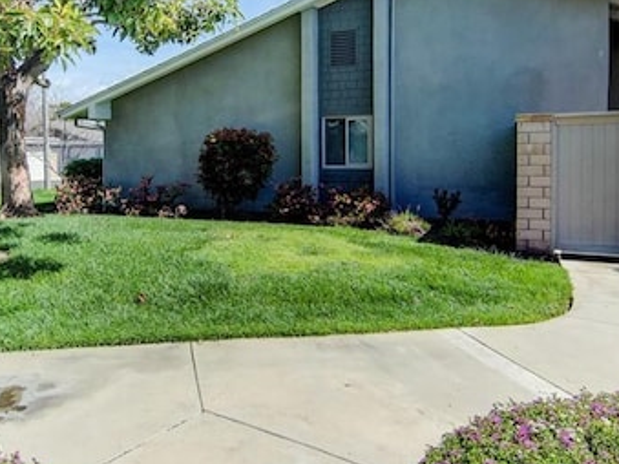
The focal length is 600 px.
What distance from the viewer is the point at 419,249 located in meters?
10.1

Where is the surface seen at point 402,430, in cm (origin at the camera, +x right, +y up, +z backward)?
(63, -138, -425)

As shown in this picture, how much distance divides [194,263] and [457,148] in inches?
286

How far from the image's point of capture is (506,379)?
5.36 metres

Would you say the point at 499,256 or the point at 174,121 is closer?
the point at 499,256

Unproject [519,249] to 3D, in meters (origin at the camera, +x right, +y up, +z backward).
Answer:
(3.69, -0.30, -11.00)

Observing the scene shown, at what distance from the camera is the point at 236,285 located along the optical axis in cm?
786

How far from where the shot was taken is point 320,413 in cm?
449

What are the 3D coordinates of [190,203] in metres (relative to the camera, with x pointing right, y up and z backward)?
(-3.03, 0.72, -14.89)

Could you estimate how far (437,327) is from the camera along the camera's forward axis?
23.0 ft

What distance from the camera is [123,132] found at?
50.0ft

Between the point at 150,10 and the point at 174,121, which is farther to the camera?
the point at 174,121

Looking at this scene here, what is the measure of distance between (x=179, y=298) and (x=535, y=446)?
5.29m

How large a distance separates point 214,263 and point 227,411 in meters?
4.29

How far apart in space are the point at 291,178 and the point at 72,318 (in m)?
8.17

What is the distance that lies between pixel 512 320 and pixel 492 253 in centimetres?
326

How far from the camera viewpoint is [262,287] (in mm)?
7831

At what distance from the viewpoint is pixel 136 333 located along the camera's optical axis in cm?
649

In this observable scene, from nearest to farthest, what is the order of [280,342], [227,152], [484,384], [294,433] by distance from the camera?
[294,433], [484,384], [280,342], [227,152]

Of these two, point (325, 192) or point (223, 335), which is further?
point (325, 192)

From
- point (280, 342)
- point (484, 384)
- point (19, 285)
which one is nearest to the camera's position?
point (484, 384)

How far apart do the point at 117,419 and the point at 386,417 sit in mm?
1972

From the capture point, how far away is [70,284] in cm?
789
